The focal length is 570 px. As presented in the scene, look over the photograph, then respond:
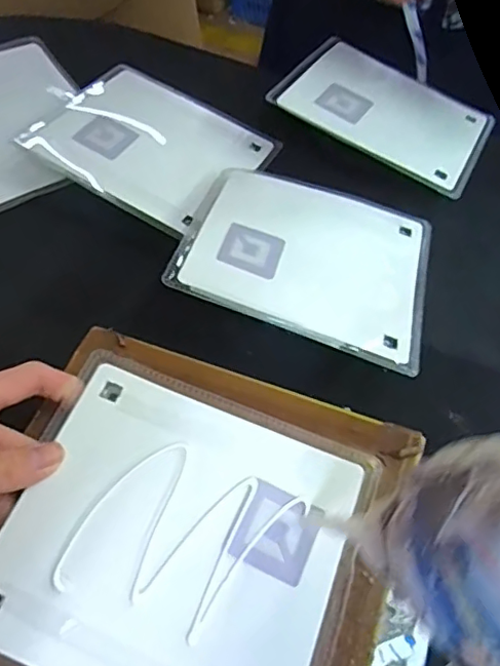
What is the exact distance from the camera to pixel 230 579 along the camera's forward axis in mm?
276

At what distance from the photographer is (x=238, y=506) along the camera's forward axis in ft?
0.960

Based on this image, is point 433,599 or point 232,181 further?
point 232,181

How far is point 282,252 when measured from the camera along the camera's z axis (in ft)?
1.300

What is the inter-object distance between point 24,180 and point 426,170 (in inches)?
12.78

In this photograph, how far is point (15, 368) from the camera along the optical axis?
0.990 ft

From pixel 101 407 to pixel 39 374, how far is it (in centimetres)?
3.7

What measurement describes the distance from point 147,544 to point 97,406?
3.09 inches

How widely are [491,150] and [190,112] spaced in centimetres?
26.0

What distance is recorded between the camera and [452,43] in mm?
568

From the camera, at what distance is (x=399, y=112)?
0.487 m

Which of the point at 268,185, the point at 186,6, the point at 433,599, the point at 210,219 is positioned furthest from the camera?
the point at 186,6

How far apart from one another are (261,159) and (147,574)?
0.349m

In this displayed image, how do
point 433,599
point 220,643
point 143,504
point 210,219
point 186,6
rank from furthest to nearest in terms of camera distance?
1. point 186,6
2. point 210,219
3. point 143,504
4. point 220,643
5. point 433,599

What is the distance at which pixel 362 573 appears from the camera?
279 millimetres

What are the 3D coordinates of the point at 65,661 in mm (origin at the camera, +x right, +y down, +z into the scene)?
(-81, 145, 254)

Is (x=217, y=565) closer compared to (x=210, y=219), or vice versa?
(x=217, y=565)

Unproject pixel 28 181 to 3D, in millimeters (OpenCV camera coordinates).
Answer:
(-183, -125, 471)

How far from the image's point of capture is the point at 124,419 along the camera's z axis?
312mm

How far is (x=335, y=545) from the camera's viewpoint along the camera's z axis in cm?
28.6

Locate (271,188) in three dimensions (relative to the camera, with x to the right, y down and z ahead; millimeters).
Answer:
(17, -111, 439)

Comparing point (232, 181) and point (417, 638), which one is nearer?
point (417, 638)
